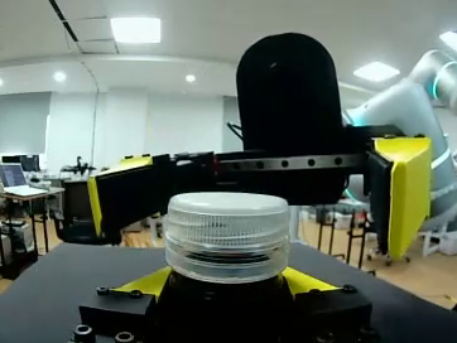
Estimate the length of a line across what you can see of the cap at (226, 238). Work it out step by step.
Real span: about 4.1 cm
Opposite edges: (164, 238), (288, 238)
Span in the image = 288 - 164 = 124 px
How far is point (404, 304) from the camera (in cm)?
31.5
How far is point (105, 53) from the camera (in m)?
3.157
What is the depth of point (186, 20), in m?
2.522
